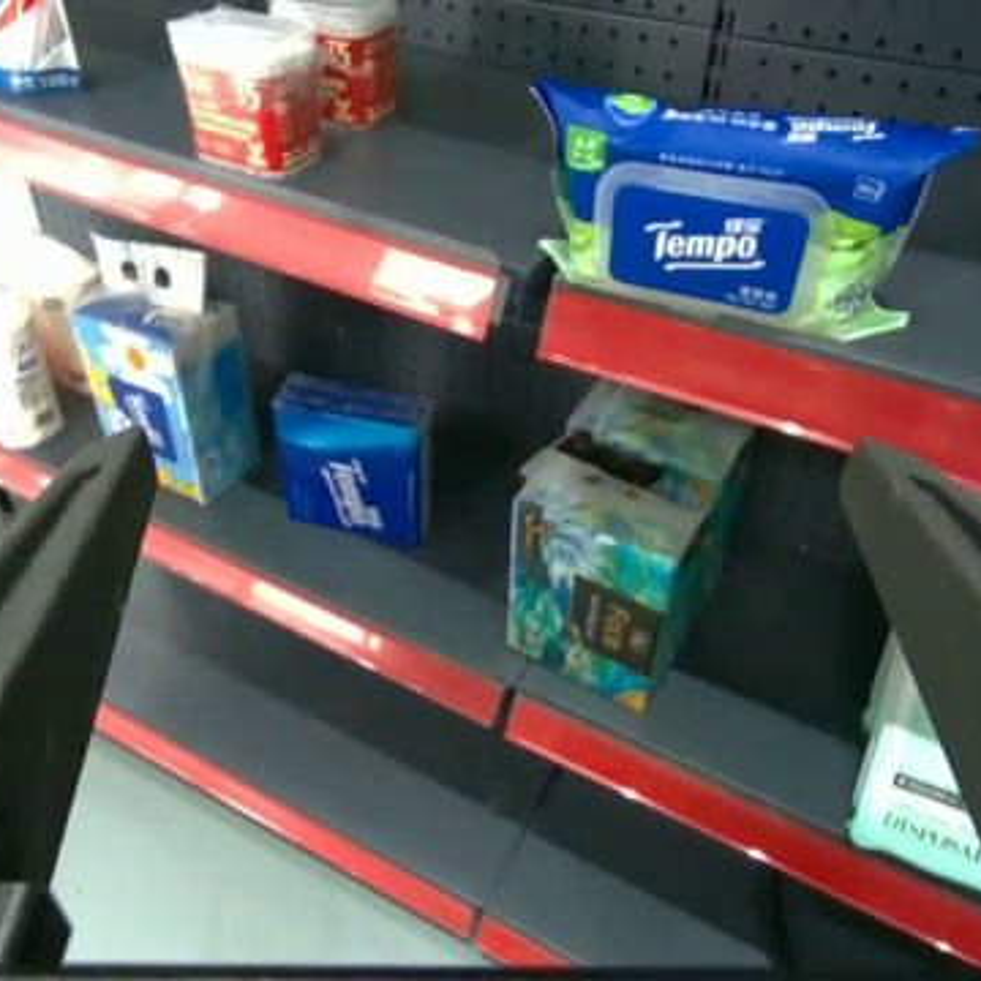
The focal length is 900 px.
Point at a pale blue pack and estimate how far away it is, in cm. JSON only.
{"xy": [162, 358], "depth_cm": 85.5}
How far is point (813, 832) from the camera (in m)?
0.669
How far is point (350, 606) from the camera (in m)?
0.862
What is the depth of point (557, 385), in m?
0.925
